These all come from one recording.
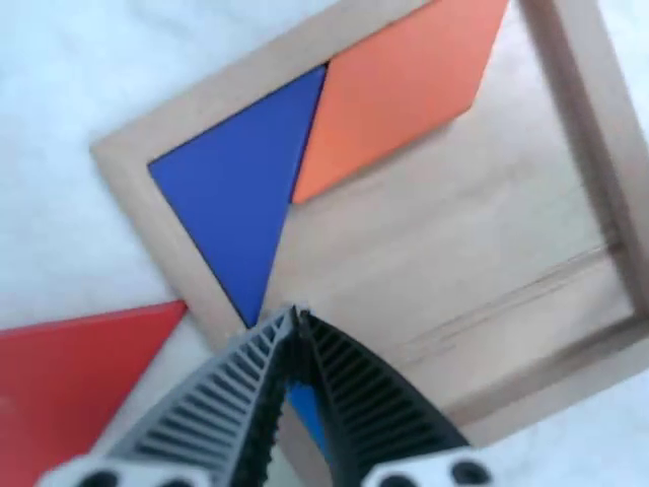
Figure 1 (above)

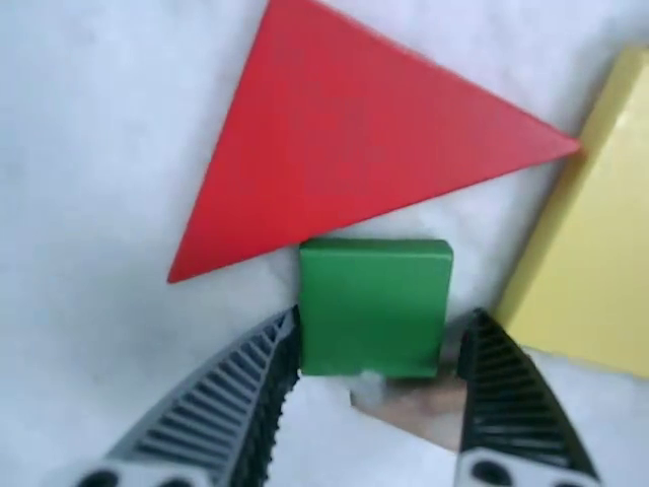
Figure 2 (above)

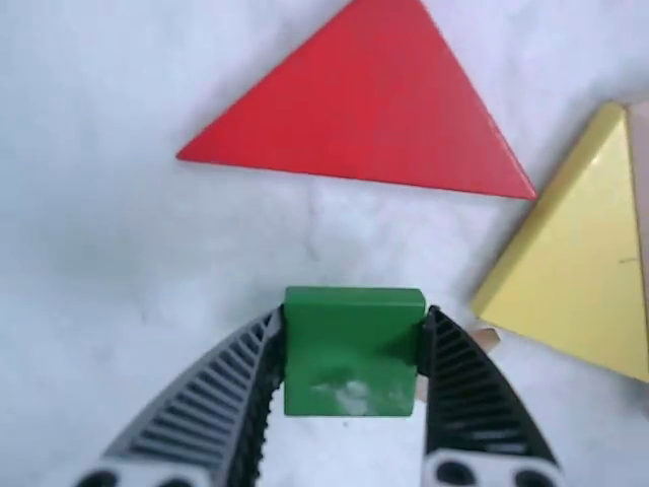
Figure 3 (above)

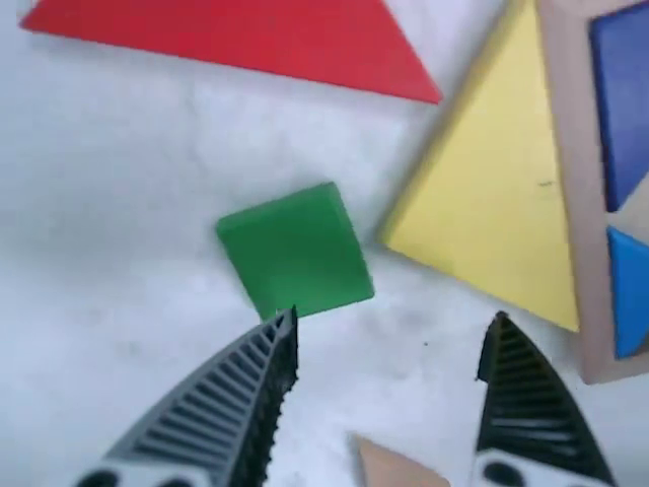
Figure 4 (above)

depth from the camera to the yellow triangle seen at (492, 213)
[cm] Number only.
12.0
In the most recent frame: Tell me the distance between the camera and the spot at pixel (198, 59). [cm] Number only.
10.3
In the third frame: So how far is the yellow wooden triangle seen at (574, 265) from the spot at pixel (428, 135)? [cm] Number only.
5.8
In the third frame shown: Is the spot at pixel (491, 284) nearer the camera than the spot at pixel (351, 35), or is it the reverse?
spot at pixel (351, 35)
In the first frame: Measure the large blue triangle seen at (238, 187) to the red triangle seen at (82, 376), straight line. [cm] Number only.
6.8
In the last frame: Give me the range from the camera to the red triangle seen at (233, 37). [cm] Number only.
10.1
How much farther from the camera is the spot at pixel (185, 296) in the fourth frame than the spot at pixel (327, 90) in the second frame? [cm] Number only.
5.3
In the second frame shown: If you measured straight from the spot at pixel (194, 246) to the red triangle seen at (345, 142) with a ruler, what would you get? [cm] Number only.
4.1
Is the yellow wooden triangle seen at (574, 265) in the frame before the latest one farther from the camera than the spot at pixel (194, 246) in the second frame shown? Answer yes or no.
yes
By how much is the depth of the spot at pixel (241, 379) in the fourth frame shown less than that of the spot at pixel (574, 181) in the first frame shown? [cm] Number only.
2.8
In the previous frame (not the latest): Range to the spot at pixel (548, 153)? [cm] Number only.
12.3
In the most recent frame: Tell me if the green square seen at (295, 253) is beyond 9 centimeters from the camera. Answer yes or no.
yes
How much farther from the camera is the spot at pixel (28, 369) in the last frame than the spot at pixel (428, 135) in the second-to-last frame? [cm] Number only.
4.4
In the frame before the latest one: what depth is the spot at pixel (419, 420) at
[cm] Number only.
16.8
